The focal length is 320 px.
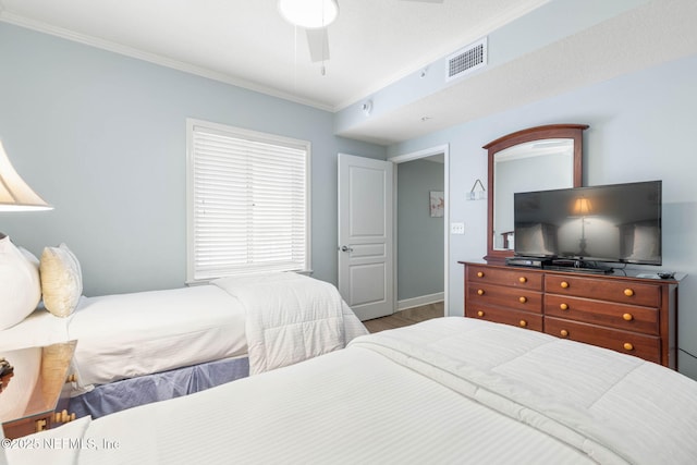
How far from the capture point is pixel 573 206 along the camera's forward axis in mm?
2430

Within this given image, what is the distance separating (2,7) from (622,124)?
14.9 ft

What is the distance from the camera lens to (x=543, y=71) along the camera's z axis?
7.59 feet

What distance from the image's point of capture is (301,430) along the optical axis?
78cm

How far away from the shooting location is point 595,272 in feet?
7.16

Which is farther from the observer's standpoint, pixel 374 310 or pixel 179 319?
pixel 374 310

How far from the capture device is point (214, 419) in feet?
2.70

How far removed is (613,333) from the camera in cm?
206

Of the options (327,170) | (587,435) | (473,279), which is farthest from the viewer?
(327,170)

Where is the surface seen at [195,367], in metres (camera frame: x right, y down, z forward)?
(-0.93, 0.82, 1.94)

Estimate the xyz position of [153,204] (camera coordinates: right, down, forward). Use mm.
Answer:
(-1753, -254, 2850)

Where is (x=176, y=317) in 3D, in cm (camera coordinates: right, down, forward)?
(-106, 52, 196)

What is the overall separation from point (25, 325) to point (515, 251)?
3352mm

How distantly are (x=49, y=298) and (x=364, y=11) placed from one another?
2574 millimetres

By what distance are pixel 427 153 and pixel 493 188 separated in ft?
3.40

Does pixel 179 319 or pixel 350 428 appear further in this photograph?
pixel 179 319

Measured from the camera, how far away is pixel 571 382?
0.94 metres

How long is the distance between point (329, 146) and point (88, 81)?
2.34m

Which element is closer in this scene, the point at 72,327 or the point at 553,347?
the point at 553,347

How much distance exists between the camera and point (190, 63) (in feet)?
9.65

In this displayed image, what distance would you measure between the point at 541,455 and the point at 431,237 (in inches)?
182

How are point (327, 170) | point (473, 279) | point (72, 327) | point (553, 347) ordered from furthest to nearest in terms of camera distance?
1. point (327, 170)
2. point (473, 279)
3. point (72, 327)
4. point (553, 347)

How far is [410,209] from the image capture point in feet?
16.0
